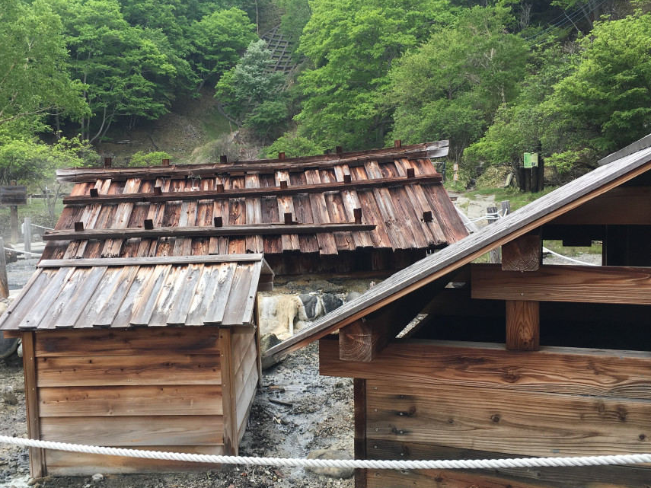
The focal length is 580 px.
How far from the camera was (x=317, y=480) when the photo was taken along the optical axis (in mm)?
5964

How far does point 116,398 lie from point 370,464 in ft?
11.5

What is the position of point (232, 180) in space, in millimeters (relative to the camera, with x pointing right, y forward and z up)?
(-1939, 11948, 1334)

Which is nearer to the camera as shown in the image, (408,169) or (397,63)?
(408,169)

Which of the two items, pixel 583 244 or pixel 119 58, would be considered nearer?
pixel 583 244

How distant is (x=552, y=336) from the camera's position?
524 centimetres

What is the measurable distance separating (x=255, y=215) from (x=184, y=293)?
17.5 ft

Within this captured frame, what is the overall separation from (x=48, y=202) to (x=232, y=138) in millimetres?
20548

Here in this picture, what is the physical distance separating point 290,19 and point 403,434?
51636 mm

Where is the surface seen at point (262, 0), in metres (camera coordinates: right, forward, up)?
(-6.63, 59.72, 25.52)

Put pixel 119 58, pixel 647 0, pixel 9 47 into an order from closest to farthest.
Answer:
pixel 647 0, pixel 9 47, pixel 119 58

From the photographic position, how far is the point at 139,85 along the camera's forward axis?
4416cm

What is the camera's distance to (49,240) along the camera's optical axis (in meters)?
10.6

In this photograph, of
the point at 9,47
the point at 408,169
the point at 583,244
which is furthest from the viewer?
the point at 9,47

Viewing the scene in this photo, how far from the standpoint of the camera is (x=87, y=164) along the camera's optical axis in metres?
32.0

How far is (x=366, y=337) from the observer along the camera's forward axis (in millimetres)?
3551

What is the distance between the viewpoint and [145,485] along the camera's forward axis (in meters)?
5.81

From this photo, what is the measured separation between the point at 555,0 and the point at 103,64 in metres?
31.5

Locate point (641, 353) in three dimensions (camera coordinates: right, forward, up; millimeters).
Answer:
(1806, 3500, -625)

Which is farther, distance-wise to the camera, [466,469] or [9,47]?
[9,47]

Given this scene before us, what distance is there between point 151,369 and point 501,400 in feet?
11.8

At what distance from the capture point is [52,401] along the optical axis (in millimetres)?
5850

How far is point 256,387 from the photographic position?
27.2 feet
